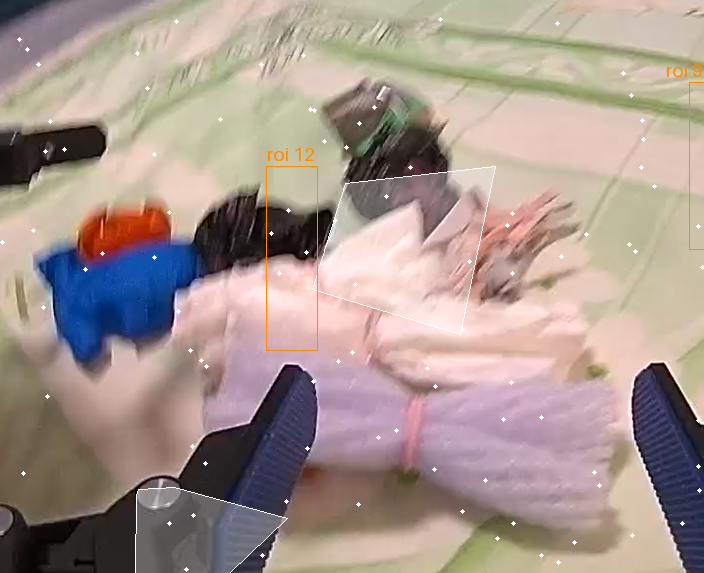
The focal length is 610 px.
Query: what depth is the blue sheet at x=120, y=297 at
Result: The blue sheet at x=120, y=297 lies at roughly 0.317 metres from the camera.
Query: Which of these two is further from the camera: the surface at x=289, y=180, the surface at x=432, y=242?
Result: Ranking the surface at x=289, y=180 and the surface at x=432, y=242 by depth, the farther comes out as the surface at x=289, y=180.
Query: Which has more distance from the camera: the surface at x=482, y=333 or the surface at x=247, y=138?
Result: For the surface at x=247, y=138 versus the surface at x=482, y=333, the deeper object is the surface at x=247, y=138.
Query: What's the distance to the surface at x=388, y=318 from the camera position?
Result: In this image, the depth of the surface at x=388, y=318 is roughly 0.264 metres.
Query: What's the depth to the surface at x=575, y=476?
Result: The depth of the surface at x=575, y=476 is 0.199 metres.
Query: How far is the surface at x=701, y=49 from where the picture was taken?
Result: The photo places the surface at x=701, y=49 at a depth of 0.444 metres.
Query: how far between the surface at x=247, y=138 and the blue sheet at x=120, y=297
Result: Measured in 3D, the distance from the surface at x=247, y=138 to the blue sheet at x=120, y=297 is 0.228 metres.
